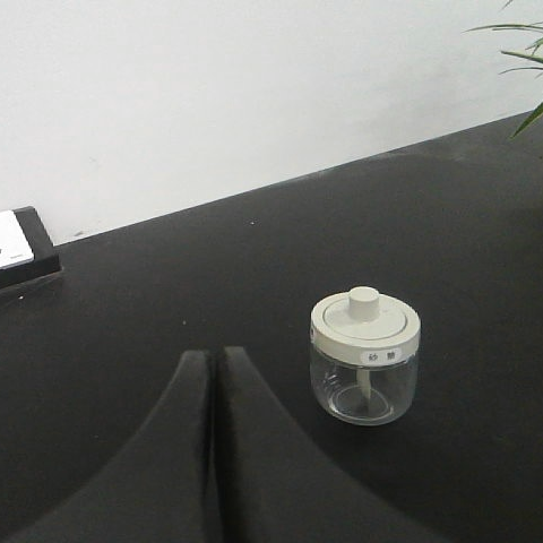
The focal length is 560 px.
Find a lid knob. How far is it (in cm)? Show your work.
Position in the image: (364, 310)
Endpoints: (363, 286), (363, 321)
Apparent size = 321 − 286 = 35 px
Physical size ≈ 2.7 cm
Depth = focal length × physical size / apparent size = 560 × 2.7 / 35 = 43.2 cm
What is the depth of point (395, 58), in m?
1.05
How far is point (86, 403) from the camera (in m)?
0.48
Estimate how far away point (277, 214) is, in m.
0.85
